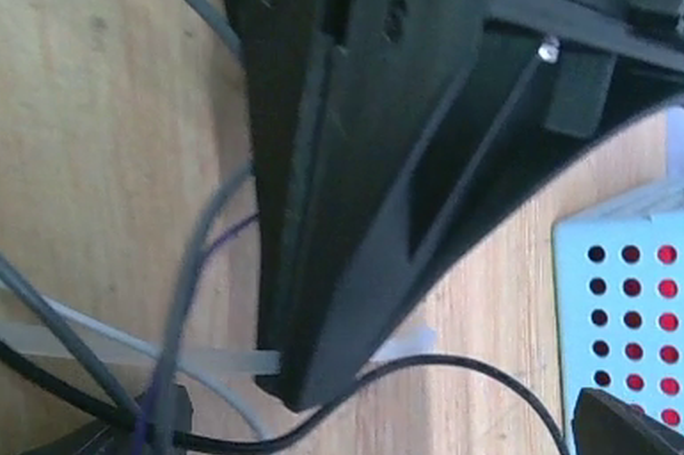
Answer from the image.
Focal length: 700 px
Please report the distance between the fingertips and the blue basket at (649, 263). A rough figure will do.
0.20 meters
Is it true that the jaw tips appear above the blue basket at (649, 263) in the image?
no
